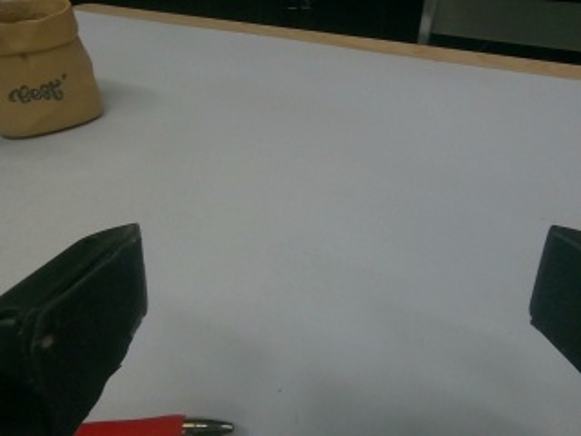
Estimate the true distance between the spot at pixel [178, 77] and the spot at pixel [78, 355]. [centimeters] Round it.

35 cm

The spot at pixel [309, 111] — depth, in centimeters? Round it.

31 cm

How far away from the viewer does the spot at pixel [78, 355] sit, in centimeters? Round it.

6 cm

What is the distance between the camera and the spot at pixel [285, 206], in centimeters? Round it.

23 cm

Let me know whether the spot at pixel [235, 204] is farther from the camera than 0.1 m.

Yes

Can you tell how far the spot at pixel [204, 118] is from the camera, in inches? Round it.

12 in

